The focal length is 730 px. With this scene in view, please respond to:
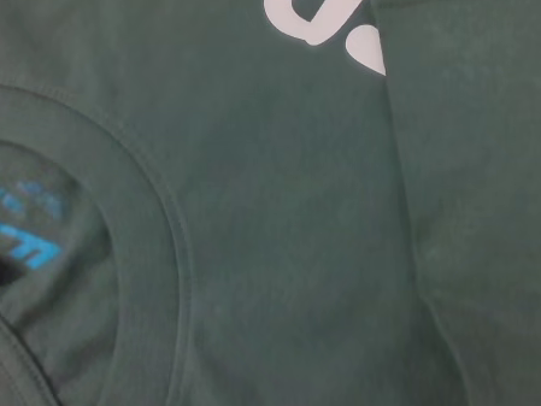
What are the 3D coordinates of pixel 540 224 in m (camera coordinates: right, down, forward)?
(0.085, 0.007, 0.228)

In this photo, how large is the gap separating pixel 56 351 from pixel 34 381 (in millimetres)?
12

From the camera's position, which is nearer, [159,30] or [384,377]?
[384,377]

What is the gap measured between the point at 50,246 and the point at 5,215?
0.070ft

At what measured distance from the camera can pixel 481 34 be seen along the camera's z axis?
24.8cm

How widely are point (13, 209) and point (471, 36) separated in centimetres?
17.0

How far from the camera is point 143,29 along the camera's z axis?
0.274m

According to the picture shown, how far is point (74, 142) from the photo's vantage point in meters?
0.266

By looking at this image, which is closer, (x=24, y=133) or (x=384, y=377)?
(x=384, y=377)

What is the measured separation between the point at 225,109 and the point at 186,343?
0.083 meters

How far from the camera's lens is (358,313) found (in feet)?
0.764

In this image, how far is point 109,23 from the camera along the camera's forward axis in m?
0.278

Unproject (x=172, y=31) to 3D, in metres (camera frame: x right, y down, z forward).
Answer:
(-0.036, -0.063, 0.272)

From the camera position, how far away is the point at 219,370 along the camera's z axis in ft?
0.772

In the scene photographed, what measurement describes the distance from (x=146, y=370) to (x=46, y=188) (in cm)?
7.6

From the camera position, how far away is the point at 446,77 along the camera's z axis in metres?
0.246

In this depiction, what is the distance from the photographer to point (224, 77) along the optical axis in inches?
10.35

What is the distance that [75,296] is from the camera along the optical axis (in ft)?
0.823

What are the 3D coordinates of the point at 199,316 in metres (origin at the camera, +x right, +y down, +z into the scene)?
(-0.024, 0.038, 0.241)

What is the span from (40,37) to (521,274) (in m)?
0.193
